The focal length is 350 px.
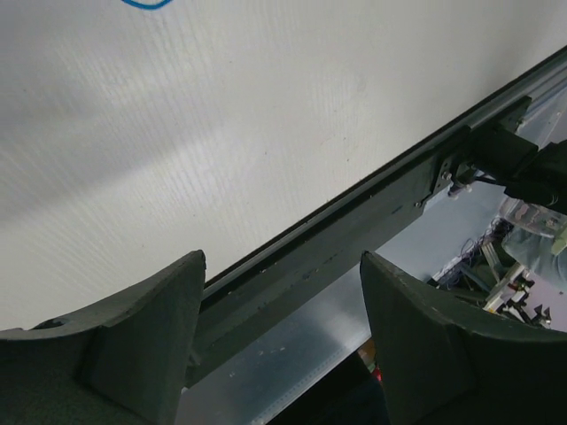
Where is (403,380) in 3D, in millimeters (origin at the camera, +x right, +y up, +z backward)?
(32, -44, -94)

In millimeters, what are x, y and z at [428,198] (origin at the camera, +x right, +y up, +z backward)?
(206, 28, -500)

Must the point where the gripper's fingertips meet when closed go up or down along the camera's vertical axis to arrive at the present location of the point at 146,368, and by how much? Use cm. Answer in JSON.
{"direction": "down", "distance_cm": 2.0}

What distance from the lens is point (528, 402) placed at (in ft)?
0.167

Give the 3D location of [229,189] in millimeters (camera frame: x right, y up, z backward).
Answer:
(-41, 21, -254)

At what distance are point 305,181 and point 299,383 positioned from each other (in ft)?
1.890

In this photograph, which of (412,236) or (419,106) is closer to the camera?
(419,106)

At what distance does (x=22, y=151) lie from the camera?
0.157 metres

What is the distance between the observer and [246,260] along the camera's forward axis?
32.8cm

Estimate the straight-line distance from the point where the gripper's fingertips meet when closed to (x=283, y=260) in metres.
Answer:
0.217

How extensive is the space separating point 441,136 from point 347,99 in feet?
0.659

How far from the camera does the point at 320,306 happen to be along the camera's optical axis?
513 millimetres

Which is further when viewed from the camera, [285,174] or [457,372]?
[285,174]

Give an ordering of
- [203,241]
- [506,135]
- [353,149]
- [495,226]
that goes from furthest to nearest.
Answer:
1. [495,226]
2. [506,135]
3. [353,149]
4. [203,241]

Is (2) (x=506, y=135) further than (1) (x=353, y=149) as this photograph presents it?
Yes

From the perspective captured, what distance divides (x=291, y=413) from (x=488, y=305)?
107.75 inches

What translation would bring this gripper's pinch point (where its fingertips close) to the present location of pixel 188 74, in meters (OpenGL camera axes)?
(-0.050, 0.093, -0.033)

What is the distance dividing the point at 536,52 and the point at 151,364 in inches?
21.65

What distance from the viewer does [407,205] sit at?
1.552 feet

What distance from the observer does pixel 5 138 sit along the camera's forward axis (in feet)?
0.494

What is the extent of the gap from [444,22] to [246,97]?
19.3 centimetres

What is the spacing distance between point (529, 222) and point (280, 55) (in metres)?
0.828

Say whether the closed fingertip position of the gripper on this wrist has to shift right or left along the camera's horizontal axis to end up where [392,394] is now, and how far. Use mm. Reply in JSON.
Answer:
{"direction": "right", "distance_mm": 34}

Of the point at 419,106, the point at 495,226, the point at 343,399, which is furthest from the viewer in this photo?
the point at 495,226

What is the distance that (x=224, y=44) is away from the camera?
18.5 centimetres

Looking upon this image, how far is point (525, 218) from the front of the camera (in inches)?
31.46

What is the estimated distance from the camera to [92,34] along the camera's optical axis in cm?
14.6
